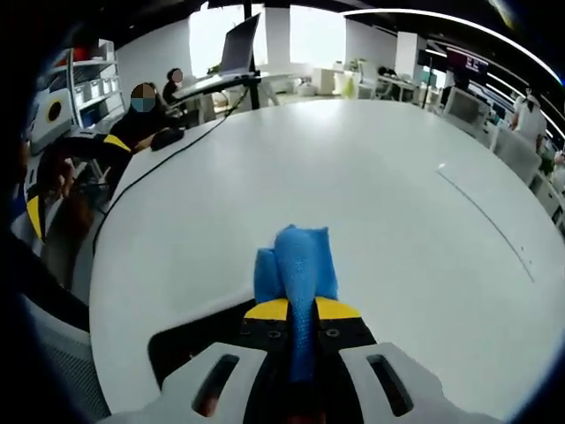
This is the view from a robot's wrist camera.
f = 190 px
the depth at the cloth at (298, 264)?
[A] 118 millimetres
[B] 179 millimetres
A
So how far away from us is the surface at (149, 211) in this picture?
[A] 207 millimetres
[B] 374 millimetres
A
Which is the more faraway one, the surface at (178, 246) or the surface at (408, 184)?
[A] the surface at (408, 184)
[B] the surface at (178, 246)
A
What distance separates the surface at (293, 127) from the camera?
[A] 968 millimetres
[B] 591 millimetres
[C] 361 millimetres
C
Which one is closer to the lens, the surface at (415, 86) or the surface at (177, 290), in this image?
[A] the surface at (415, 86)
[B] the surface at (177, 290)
B
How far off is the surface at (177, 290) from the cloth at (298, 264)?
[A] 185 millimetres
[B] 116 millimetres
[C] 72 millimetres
B
